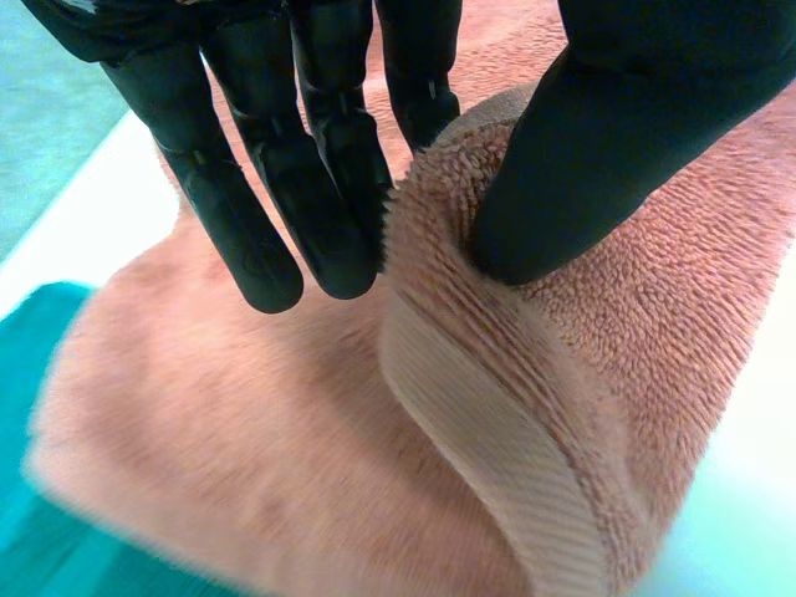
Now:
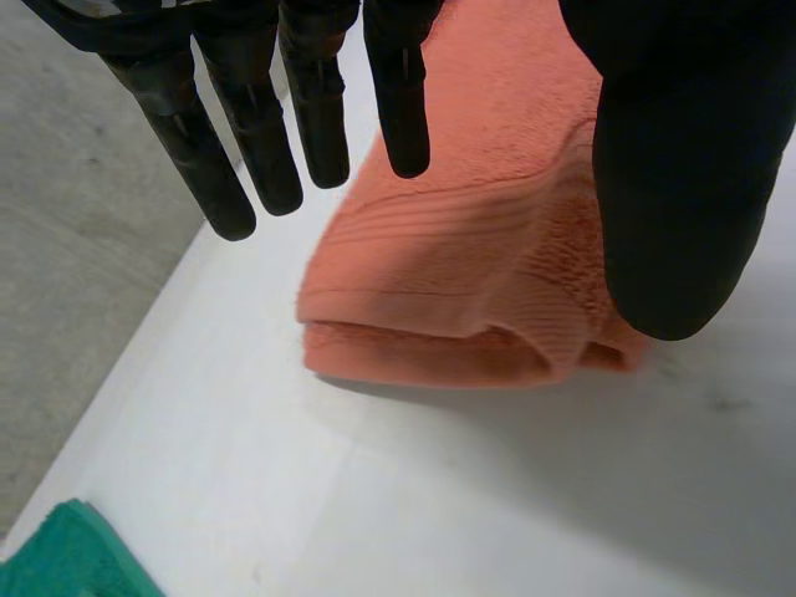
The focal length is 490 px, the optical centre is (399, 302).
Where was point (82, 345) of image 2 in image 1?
[37, 142]
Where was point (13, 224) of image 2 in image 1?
out of view
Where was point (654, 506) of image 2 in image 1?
out of view
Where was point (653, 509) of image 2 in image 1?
out of view
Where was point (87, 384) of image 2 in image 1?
[40, 192]
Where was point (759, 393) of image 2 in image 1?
out of view
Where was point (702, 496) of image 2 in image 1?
out of view
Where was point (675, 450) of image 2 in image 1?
out of view
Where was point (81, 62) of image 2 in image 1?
out of view
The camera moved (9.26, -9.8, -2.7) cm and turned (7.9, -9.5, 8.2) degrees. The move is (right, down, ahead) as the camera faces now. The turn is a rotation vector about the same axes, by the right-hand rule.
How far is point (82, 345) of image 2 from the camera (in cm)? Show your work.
Same point in image 1: (37, 142)
Lens distortion: small
With the camera's turn undone = (37, 142) rotated by (-7.9, 9.5, -8.2) degrees = (145, 266)
Parallax in y = 266 - 345 = -79 px
Pixels from centre = 266 - 302 = -36 px
Depth = (focal length * move down - pixels from centre * move ahead) / parallax = (490 * (-9.8) - (-36) * (-2.7)) / (-79) = (-4802 - 97.2) / (-79) = -4899.2 / (-79) = 62.0 cm
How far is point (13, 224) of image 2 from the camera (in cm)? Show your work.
Same point in image 1: out of view, so can't triangulate
Estimated depth: about 56.5 cm
